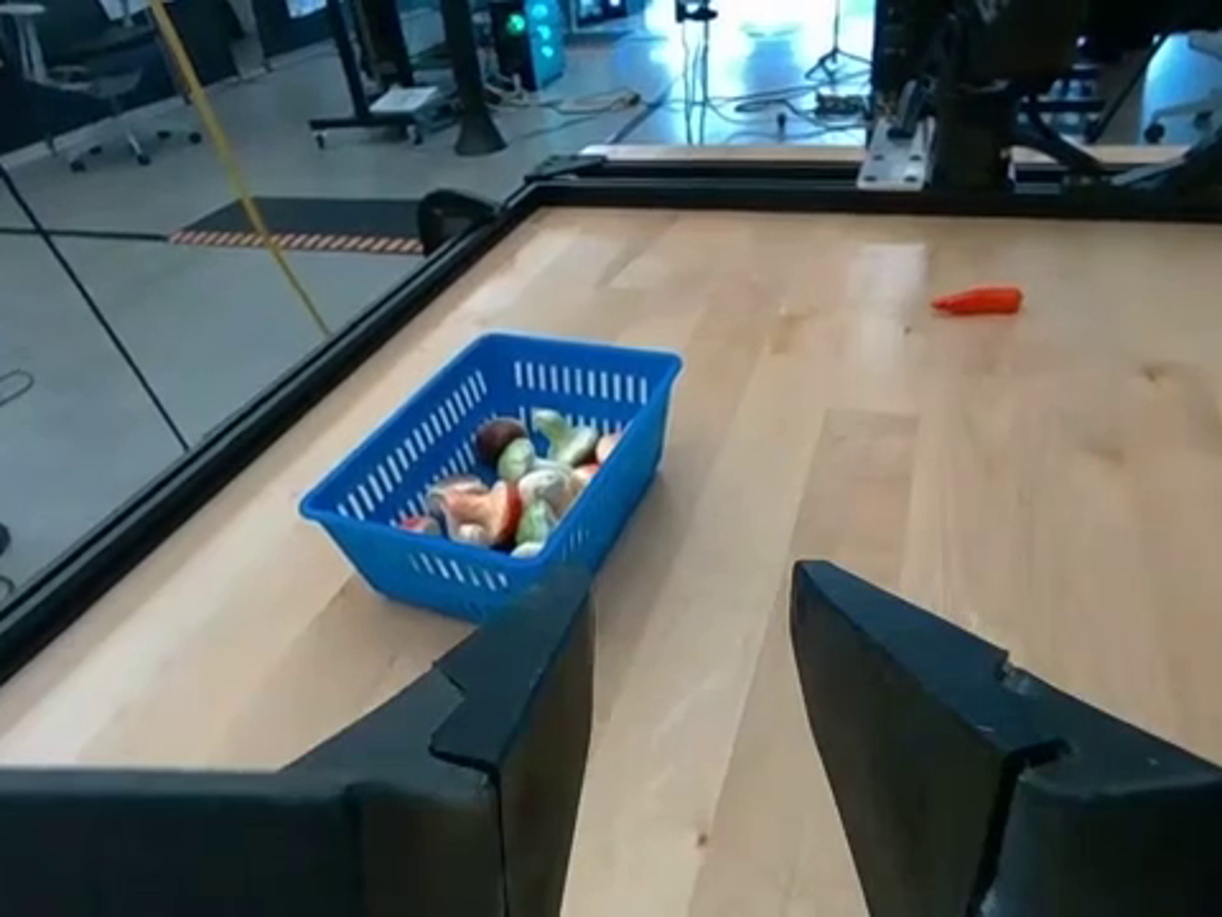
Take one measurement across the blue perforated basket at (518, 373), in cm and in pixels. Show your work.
True span ≈ 16.3 cm
Opposite edges: (385, 593), (645, 352)
Span in the image = √((645 - 385)² + (593 - 352)²) = 355 px
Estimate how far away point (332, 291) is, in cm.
266.4
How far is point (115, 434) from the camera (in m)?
2.155
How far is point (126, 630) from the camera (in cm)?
36.4
